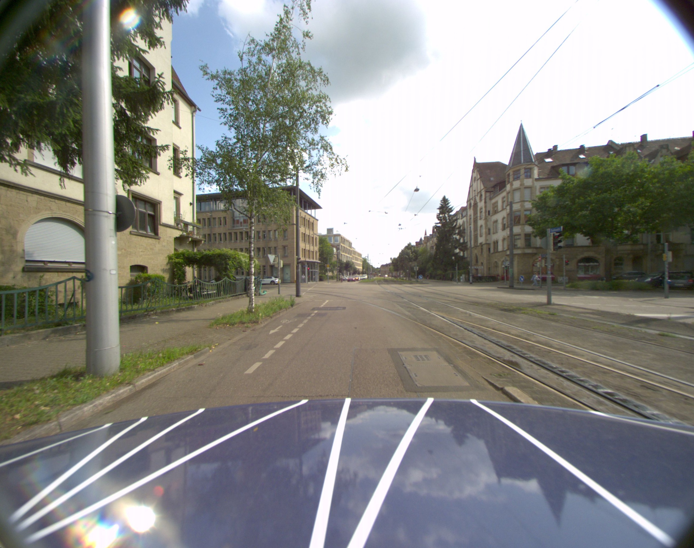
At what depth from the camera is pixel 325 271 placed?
70698 millimetres

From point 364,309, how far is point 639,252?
44413 millimetres

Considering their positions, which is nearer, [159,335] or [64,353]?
[64,353]

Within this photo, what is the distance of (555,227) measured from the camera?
24.1 m

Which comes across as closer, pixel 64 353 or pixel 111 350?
pixel 111 350

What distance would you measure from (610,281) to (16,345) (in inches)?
1495

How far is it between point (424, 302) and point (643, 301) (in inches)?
558

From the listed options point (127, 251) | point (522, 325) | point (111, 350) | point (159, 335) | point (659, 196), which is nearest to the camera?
point (111, 350)

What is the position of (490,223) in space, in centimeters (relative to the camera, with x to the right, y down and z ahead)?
(2692, -1008, 4631)

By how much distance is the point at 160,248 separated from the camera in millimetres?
13834

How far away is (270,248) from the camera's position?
156 feet

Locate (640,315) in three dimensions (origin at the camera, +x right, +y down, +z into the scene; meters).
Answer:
(12.69, 1.70, 10.60)

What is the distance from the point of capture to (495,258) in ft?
148

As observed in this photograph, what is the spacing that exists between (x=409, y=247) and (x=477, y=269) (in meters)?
14.9

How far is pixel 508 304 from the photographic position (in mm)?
14394

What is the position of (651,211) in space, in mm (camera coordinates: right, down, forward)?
(25570, -5472, 20538)

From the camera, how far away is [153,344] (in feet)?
19.8

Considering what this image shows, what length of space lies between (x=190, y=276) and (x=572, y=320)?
76.1ft

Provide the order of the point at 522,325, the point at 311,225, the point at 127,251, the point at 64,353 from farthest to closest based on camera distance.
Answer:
1. the point at 311,225
2. the point at 127,251
3. the point at 522,325
4. the point at 64,353

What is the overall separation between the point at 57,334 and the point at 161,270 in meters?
8.80

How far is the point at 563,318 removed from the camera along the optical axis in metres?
9.73

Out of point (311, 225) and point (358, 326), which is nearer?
point (358, 326)

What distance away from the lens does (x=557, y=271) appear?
120 feet
